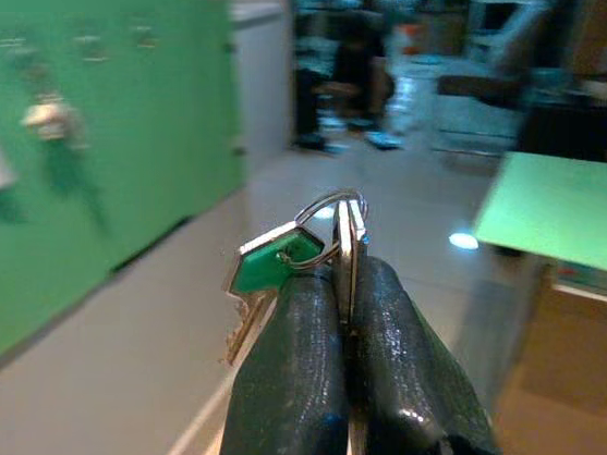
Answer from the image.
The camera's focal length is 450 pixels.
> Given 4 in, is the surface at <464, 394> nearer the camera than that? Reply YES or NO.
YES.
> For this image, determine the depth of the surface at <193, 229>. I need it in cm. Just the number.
76.3
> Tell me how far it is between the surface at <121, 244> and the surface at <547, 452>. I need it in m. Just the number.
0.855
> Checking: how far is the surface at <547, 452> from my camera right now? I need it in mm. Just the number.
838
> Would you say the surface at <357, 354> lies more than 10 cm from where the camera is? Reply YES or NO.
NO.
